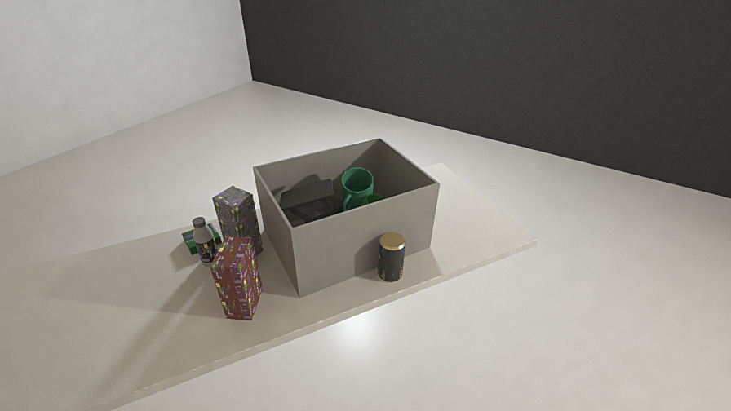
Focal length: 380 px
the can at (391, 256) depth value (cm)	92.8
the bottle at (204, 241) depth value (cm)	97.0
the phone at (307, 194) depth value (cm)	100.0
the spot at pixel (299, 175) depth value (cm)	110.1
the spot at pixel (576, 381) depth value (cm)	160.3
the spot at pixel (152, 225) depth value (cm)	237.8
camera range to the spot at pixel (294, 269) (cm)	89.0
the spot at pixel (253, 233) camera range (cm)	101.1
